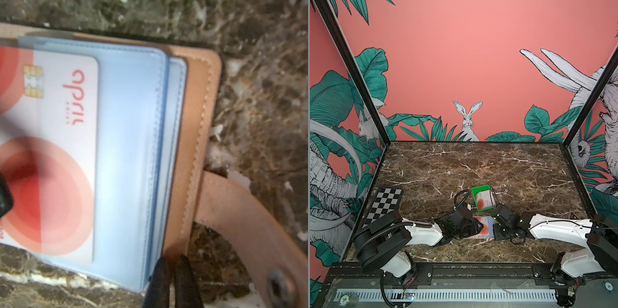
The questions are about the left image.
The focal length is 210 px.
**Question:** Check whether the white credit card at (54, 133) sits less than 9.4 cm away from the jaw tips.
[A] Yes
[B] No
**Answer:** A

